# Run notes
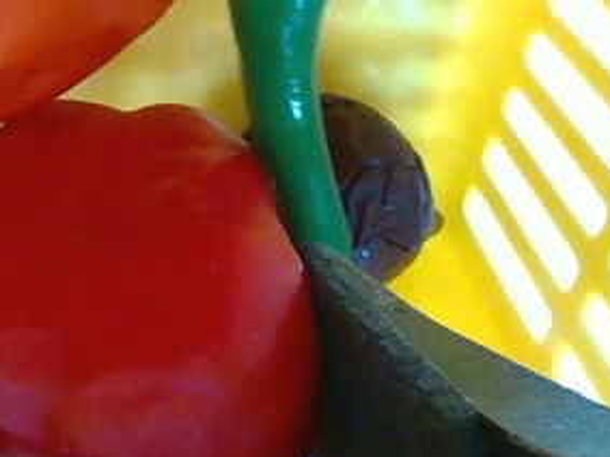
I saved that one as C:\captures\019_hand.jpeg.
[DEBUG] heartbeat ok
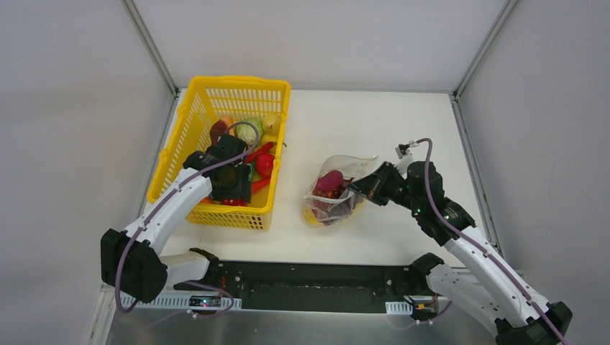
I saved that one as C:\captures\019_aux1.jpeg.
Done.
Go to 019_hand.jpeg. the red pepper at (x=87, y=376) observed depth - 10 cm
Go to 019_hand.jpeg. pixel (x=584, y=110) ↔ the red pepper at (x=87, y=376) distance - 13 cm
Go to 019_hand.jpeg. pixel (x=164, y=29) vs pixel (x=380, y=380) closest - Pixel (x=380, y=380)
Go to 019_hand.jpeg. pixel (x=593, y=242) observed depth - 20 cm
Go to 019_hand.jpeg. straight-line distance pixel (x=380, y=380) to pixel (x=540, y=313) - 12 cm
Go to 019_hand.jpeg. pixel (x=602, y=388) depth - 20 cm
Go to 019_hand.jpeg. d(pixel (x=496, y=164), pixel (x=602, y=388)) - 6 cm
